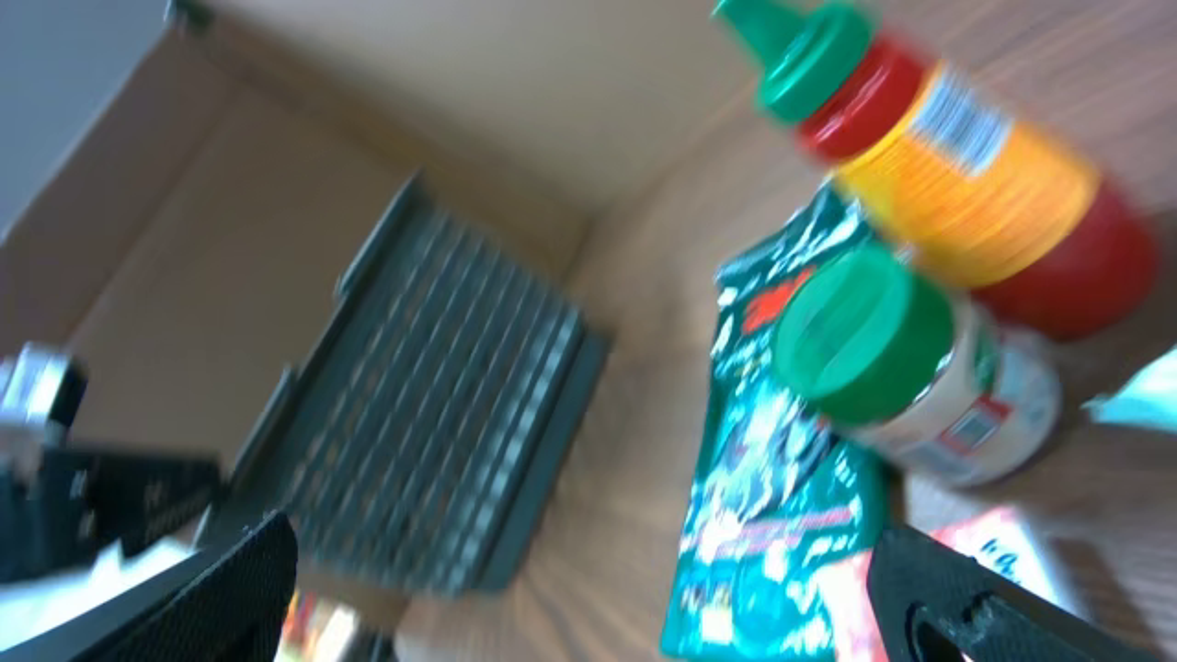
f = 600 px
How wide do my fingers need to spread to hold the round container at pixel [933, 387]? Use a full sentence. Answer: Side to side, the width of the round container at pixel [933, 387] is about 60mm.
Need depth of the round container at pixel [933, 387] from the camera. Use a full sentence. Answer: In camera coordinates, the round container at pixel [933, 387] has a depth of 197mm.
